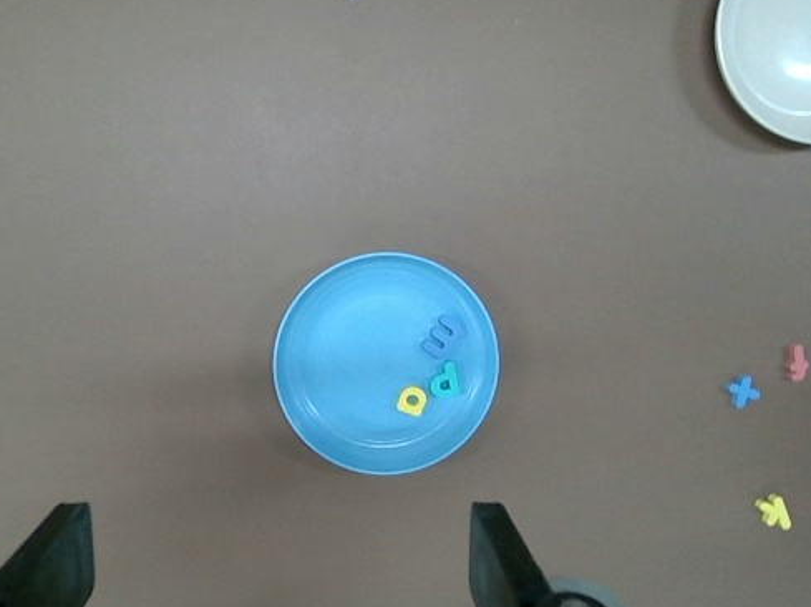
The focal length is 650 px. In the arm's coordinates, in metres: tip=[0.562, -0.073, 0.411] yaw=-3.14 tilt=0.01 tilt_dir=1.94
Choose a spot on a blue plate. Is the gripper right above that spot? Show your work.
Blue plate: at (387, 345)
Spot straight below the gripper: (309, 299)
Offset right in the image ≈ 0.068 m
Offset up in the image ≈ -0.044 m
Image right, in the arm's axes = (cos(yaw), sin(yaw)) = (cos(-3.14), sin(-3.14)) = (-1.000, -0.002)
Image up, in the arm's axes = (-sin(yaw), cos(yaw)) = (0.002, -1.000)
Move = offset right × image right + offset up × image up = 0.068 × (-1.000, -0.002) + (-0.044) × (0.002, -1.000) = (-0.068, 0.044) m
New position = tip + move = (0.562, -0.073) + (-0.068, 0.044) = (0.494, -0.029) m
Length of the move = √((-0.068)² + 0.044²) = 0.081 m
Lined up (within 0.02 m)? 0.081 ≥ 0.02, so no
